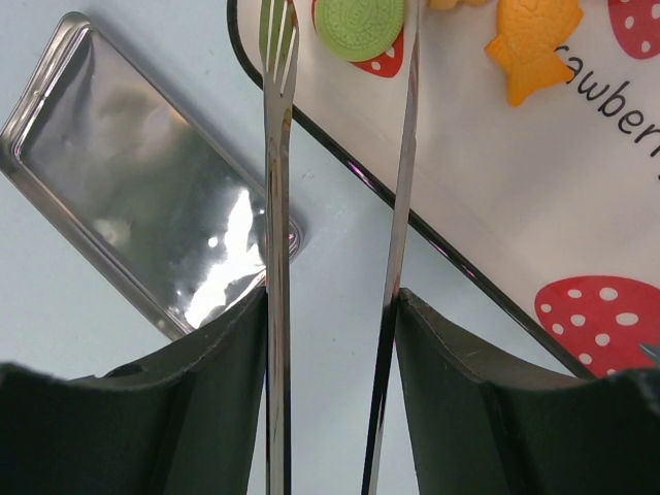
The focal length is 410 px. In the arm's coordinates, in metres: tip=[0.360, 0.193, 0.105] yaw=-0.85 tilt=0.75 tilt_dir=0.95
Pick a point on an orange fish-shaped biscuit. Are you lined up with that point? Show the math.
Orange fish-shaped biscuit: at (532, 26)
Where the gripper would land if it went straight down: (364, 254)
Offset right in the image ≈ 0.078 m
Offset up in the image ≈ 0.109 m
Image right, in the arm's axes = (cos(yaw), sin(yaw)) = (cos(-0.85), sin(-0.85)) = (0.660, -0.751)
Image up, in the arm's axes = (-sin(yaw), cos(yaw)) = (0.751, 0.660)
Move = offset right · image right + offset up · image up = 0.078 · (0.660, -0.751) + 0.109 · (0.751, 0.660) = (0.133, 0.013) m
Goal = tip + move = (0.360, 0.193) + (0.133, 0.013) = (0.493, 0.206) m
Length of the move = √(0.133² + 0.013²) = 0.134 m
Lined up (within 0.02 m)? 0.134 ≥ 0.02, so no
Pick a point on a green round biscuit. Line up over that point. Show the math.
Green round biscuit: at (358, 30)
Where the gripper would land if it went straight down: (364, 254)
Offset right in the image ≈ -0.002 m
Offset up in the image ≈ 0.116 m
Image right, in the arm's axes = (cos(yaw), sin(yaw)) = (cos(-0.85), sin(-0.85)) = (0.660, -0.751)
Image up, in the arm's axes = (-sin(yaw), cos(yaw)) = (0.751, 0.660)
Move = offset right · image right + offset up · image up = -0.002 · (0.660, -0.751) + 0.116 · (0.751, 0.660) = (0.086, 0.078) m
Goal = tip + move = (0.360, 0.193) + (0.086, 0.078) = (0.446, 0.271) m
Length of the move = √(0.086² + 0.078²) = 0.116 m
Lined up to begin with (within 0.02 m)? 0.116 ≥ 0.02, so no
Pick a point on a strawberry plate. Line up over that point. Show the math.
Strawberry plate: at (537, 195)
Where the gripper would land if it went straight down: (364, 254)
Offset right in the image ≈ 0.090 m
Offset up in the image ≈ 0.034 m
Image right, in the arm's axes = (cos(yaw), sin(yaw)) = (cos(-0.85), sin(-0.85)) = (0.660, -0.751)
Image up, in the arm's axes = (-sin(yaw), cos(yaw)) = (0.751, 0.660)
Move = offset right · image right + offset up · image up = 0.090 · (0.660, -0.751) + 0.034 · (0.751, 0.660) = (0.085, -0.045) m
Goal = tip + move = (0.360, 0.193) + (0.085, -0.045) = (0.445, 0.148) m
Length of the move = √(0.085² + (-0.045)²) = 0.096 m
Lined up to begin with (within 0.02 m)? 0.096 ≥ 0.02, so no
